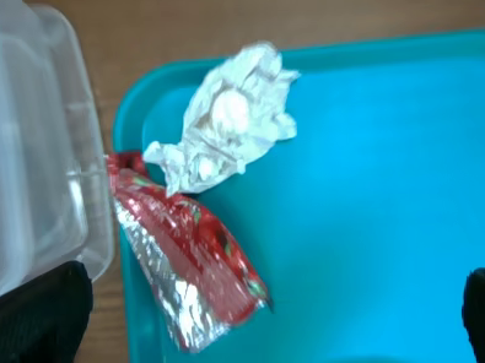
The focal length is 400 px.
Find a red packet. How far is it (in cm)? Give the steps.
Pixel: (210, 293)
Edges: (115, 155), (229, 328)
Size in pixels = sqrt((229 - 115)^2 + (328 - 155)^2) = 207 px
Physical size ≈ 12.7 cm
Depth = focal length * physical size / size in pixels = 400 * 12.7 / 207 = 24.5 cm
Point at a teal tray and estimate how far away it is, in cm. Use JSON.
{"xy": [418, 190], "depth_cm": 28.1}
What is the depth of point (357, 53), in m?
0.28
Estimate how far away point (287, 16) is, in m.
0.30
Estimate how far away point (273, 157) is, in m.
0.28
